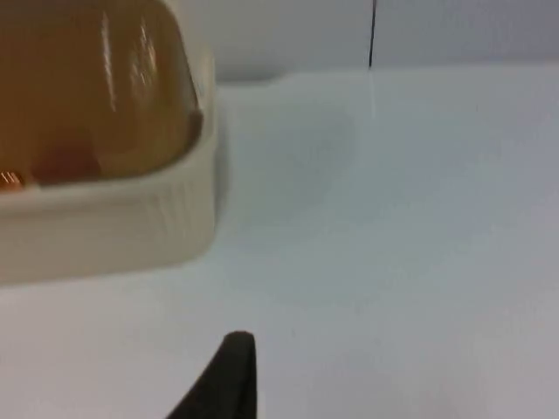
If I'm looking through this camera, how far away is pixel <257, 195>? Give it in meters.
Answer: Roughly 0.608 meters
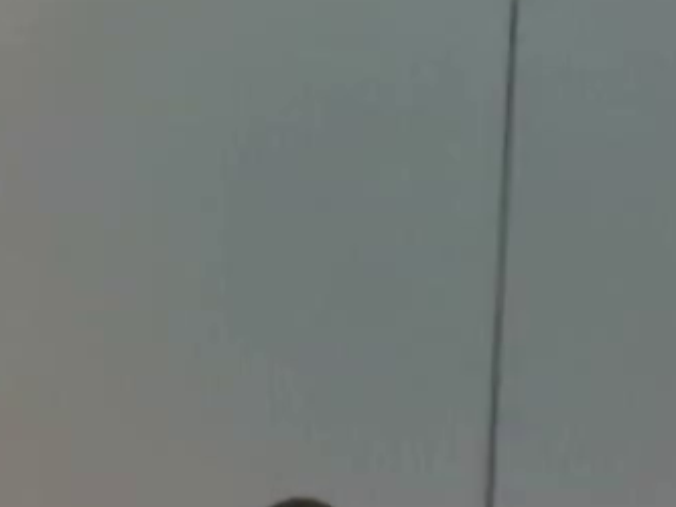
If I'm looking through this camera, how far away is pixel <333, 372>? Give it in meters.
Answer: Roughly 0.433 meters
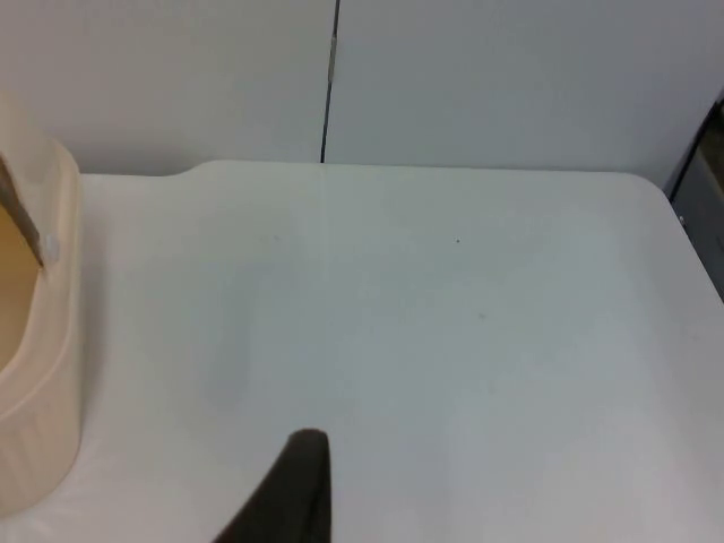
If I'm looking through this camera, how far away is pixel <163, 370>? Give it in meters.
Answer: Roughly 0.546 meters
